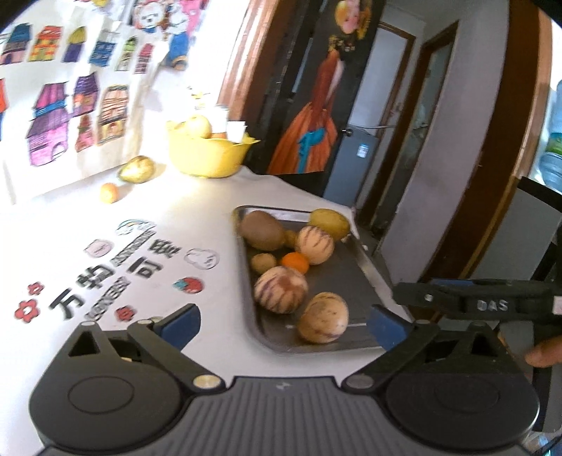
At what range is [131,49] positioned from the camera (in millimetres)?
285

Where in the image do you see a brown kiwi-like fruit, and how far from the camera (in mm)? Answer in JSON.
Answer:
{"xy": [262, 230], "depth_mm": 341}

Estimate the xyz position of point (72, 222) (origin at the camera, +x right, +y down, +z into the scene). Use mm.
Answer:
(-289, -30, 268)

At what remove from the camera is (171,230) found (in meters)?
0.335

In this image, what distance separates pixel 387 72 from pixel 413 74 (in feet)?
0.862

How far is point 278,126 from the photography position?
2.943ft

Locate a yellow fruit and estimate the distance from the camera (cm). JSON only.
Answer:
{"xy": [330, 223], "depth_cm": 39.3}

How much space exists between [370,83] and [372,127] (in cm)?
44.7

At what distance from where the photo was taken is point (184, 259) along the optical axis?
0.965ft

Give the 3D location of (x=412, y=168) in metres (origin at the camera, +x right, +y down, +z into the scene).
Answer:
(0.881, -0.520, 1.582)

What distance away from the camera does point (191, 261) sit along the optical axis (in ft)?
0.965

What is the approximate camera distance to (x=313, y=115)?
1066mm

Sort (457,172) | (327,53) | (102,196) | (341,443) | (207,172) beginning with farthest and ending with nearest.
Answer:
(457,172), (327,53), (207,172), (102,196), (341,443)

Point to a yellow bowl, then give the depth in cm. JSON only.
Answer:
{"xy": [207, 154], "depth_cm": 48.5}

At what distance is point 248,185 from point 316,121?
2.410 feet

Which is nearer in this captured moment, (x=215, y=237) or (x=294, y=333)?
(x=294, y=333)

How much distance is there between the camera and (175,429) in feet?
0.132

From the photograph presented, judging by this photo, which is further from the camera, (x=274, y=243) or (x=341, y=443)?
(x=274, y=243)

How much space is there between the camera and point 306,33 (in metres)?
0.710

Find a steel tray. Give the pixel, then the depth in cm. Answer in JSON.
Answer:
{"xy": [365, 277], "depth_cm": 36.1}

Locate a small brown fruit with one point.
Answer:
[263,263]

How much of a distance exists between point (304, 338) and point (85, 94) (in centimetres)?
43.4
